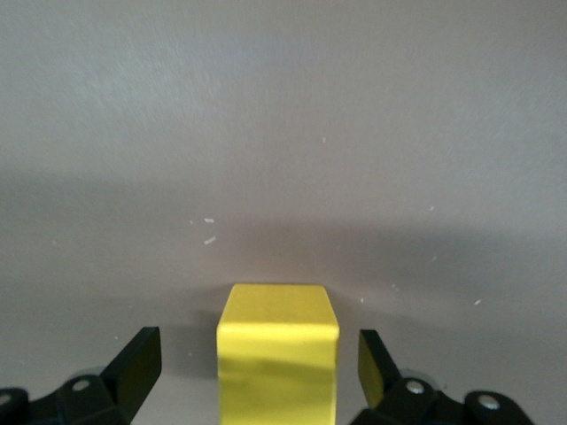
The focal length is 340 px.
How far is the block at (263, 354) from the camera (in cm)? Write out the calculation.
Actual span ≈ 4.8 cm
Edge pixels: (218, 354), (337, 354)
Apparent span = 337 - 218 = 119 px
Depth = focal length · actual span / apparent span = 340 · 4.8 / 119 = 13.7 cm
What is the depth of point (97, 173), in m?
0.177
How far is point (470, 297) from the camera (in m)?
0.186
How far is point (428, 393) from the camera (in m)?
0.101
